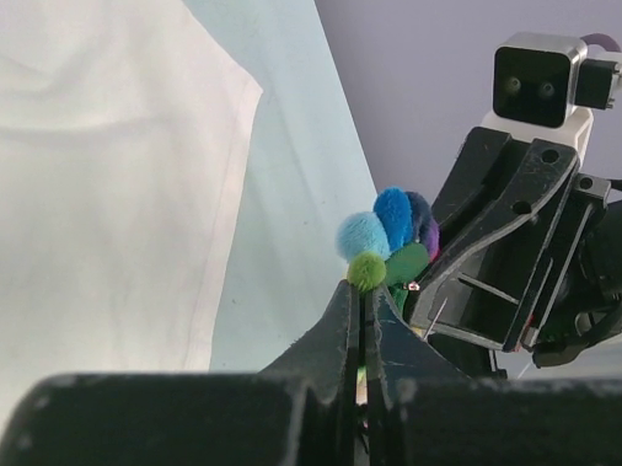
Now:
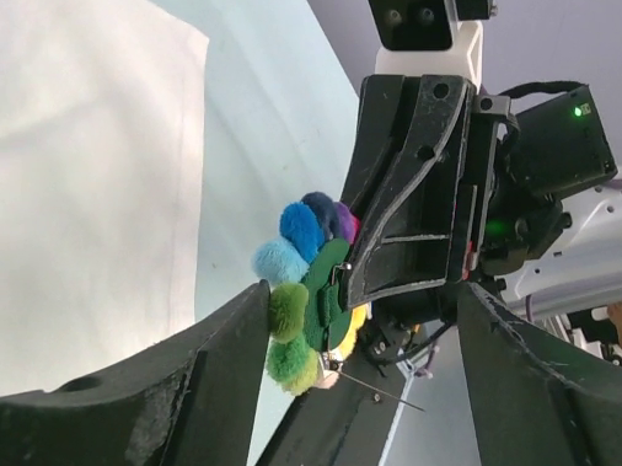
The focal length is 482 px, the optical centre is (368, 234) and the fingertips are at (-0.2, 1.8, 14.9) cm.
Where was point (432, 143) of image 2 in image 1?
[530, 200]
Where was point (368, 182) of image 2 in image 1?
[452, 216]
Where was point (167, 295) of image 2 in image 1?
[190, 321]
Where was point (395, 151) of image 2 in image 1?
[489, 198]
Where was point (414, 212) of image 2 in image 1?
[489, 266]
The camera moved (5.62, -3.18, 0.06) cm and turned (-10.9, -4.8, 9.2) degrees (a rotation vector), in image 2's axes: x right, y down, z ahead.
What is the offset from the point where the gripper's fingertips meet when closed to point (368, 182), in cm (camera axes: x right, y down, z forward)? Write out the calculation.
Match in image 1: (452, 216)
Lens distortion: small
Corrected for the turn = (452, 216) rotated by (10.9, 4.8, -9.2) degrees = (486, 104)
Shift in x = 486 - 368 = 118 px
Pixels from centre = 486 - 368 = 118 px
Depth = (focal length * move right - pixels from centre * move ahead) / shift = (482 * 5.62 - 118 * 0.06) / 118 = (2708.84 - 7.08) / 118 = 2701.76 / 118 = 22.9 cm
Right of the camera = (x - centre x) * depth / focal length = (368 - 368) * 22.9 / 482 = 0.0 cm
Down from the camera = (y - centre y) * depth / focal length = (182 - 234) * 22.9 / 482 = -2.5 cm
From the fingertips = (right, down, depth) - fingertips = (0.0, -2.5, 22.9) - (-0.2, 1.8, 14.9) = (0.2, -4.3, 8.0) cm
Would closing now pinch that exact spot? no
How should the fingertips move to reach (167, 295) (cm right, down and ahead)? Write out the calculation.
Match in image 1: (190, 321)
Lens distortion: small
Corrected for the turn = (190, 321) rotated by (10.9, 4.8, -9.2) degrees = (246, 251)
Shift in x = 246 - 167 = 79 px
Pixels from centre = 246 - 368 = -122 px
Depth = (focal length * move right - pixels from centre * move ahead) / shift = (482 * 5.62 - (-122) * 0.06) / 79 = (2708.84 - (-7.32)) / 79 = 2716.16 / 79 = 34.4 cm
Right of the camera = (x - centre x) * depth / focal length = (167 - 368) * 34.4 / 482 = -14.3 cm
Down from the camera = (y - centre y) * depth / focal length = (295 - 234) * 34.4 / 482 = 4.4 cm
From the fingertips = (right, down, depth) - fingertips = (-14.3, 4.4, 34.4) - (-0.2, 1.8, 14.9) = (-14.1, 2.6, 19.5) cm
Would closing now pinch that exact spot? no
